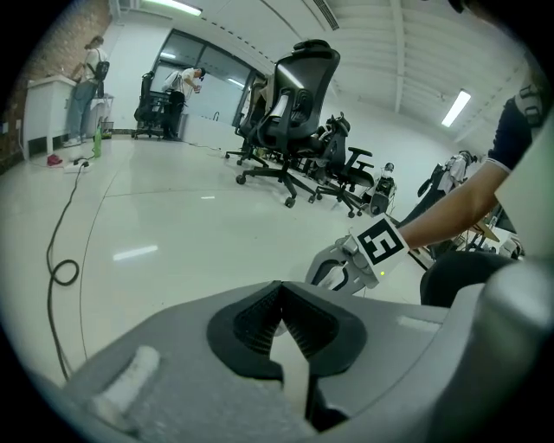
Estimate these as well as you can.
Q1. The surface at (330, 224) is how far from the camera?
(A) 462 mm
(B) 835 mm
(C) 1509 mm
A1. B

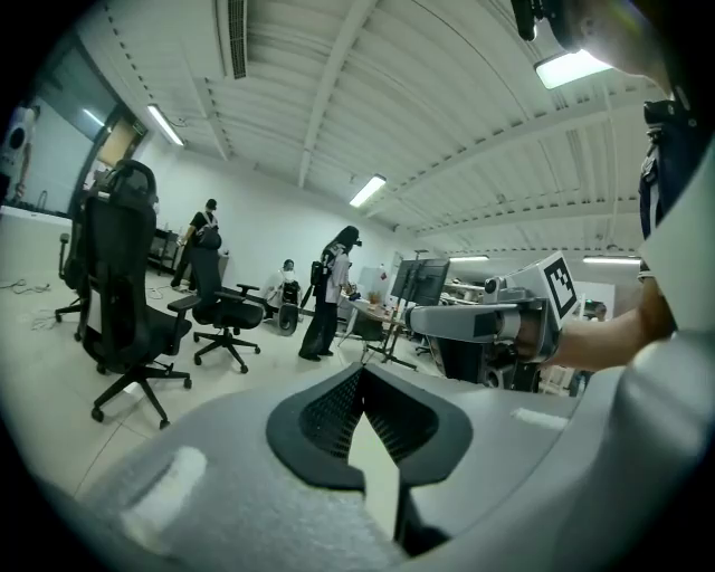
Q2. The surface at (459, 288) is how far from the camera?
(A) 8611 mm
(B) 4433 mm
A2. B

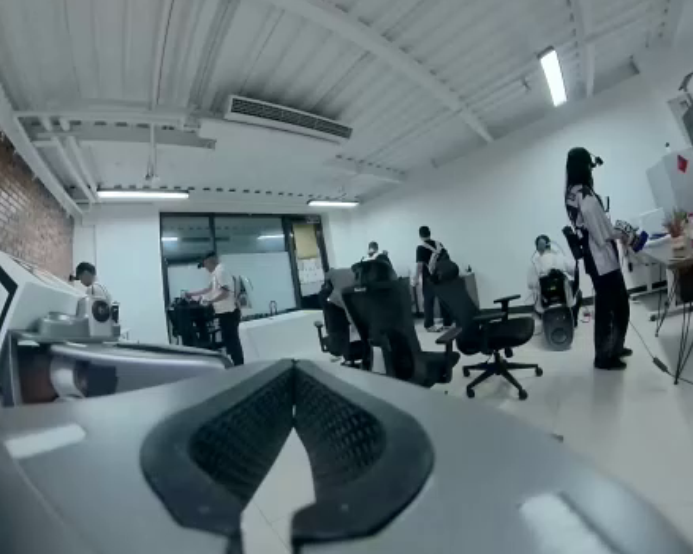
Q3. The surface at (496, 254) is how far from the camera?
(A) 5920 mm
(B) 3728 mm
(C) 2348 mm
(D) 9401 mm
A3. B

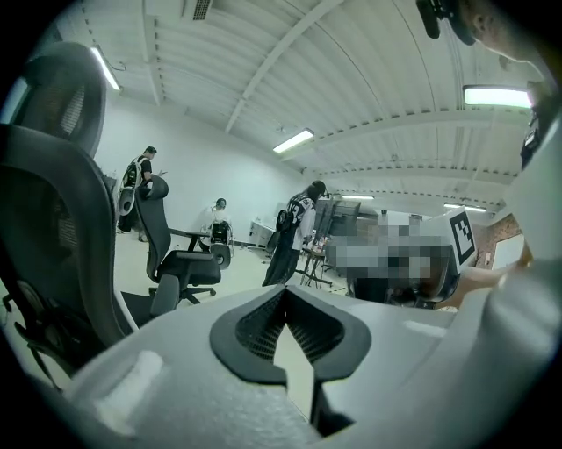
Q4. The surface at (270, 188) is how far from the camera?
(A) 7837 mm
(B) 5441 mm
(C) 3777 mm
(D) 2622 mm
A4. C

